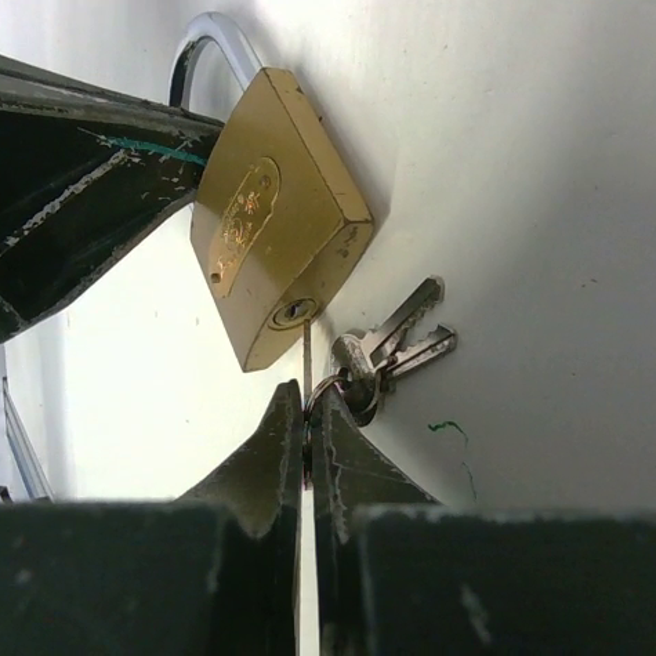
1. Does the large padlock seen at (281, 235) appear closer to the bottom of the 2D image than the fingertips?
no
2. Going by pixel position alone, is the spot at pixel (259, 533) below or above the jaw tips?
below
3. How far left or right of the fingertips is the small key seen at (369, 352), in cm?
1.4 centimeters right
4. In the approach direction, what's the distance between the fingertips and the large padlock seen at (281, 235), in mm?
around 24 millimeters
